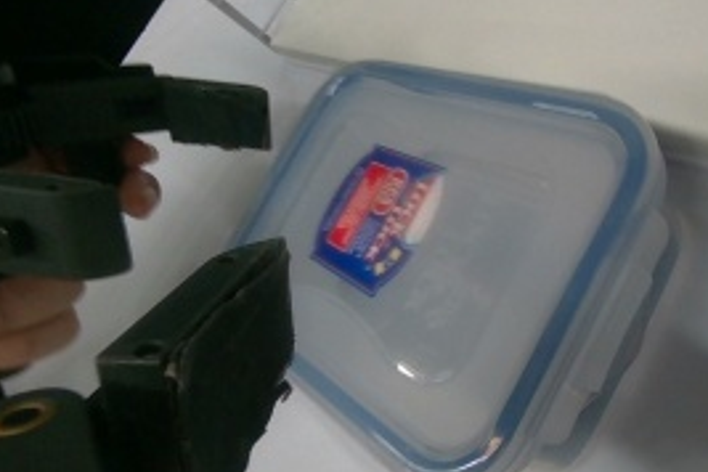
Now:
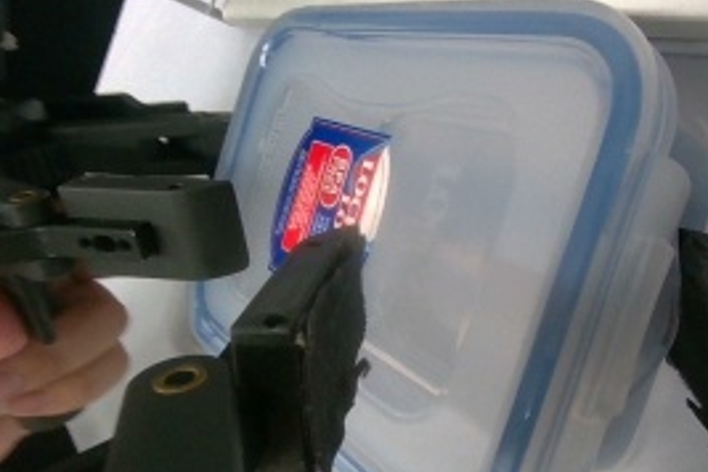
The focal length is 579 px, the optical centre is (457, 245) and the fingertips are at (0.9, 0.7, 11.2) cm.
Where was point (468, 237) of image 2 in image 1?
[502, 254]
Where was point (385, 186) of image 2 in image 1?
[436, 204]
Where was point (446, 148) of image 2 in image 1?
[495, 188]
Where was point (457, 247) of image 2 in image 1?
[492, 261]
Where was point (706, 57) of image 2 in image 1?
[680, 162]
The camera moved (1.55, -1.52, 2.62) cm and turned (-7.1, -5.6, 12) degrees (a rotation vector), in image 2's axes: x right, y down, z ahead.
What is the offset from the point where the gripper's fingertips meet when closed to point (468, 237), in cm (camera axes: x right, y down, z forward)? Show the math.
Same point in image 1: (502, 254)
Lens distortion: small
Corrected for the turn = (502, 254) rotated by (7.1, 5.6, -12) degrees = (553, 166)
Shift in x = 553 - 468 = 85 px
Pixels from centre = 553 - 457 = 96 px
Depth = (focal length * move right - pixels from centre * move ahead) / shift = (579 * 1.55 - 96 * 2.62) / 85 = (897.45 - 251.52) / 85 = 645.93 / 85 = 7.6 cm
Right of the camera = (x - centre x) * depth / focal length = (468 - 457) * 7.6 / 579 = 0.1 cm
Down from the camera = (y - centre y) * depth / focal length = (237 - 245) * 7.6 / 579 = -0.1 cm
From the fingertips = (right, down, depth) - fingertips = (0.1, -0.1, 7.6) - (0.9, 0.7, 11.2) = (-0.8, -0.8, -3.6) cm
Between the fingers? no
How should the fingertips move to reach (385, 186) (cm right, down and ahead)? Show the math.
Same point in image 1: (436, 204)
Lens distortion: small
Corrected for the turn = (436, 204) rotated by (7.1, 5.6, -12) degrees = (477, 131)
Shift in x = 477 - 385 = 92 px
Pixels from centre = 477 - 457 = 20 px
Depth = (focal length * move right - pixels from centre * move ahead) / shift = (579 * 1.55 - 20 * 2.62) / 92 = (897.45 - 52.4) / 92 = 845.05 / 92 = 9.2 cm
Right of the camera = (x - centre x) * depth / focal length = (385 - 457) * 9.2 / 579 = -1.1 cm
Down from the camera = (y - centre y) * depth / focal length = (186 - 245) * 9.2 / 579 = -0.9 cm
From the fingertips = (right, down, depth) - fingertips = (-1.1, -0.9, 9.2) - (0.9, 0.7, 11.2) = (-2.0, -1.6, -2.0) cm
Between the fingers? no
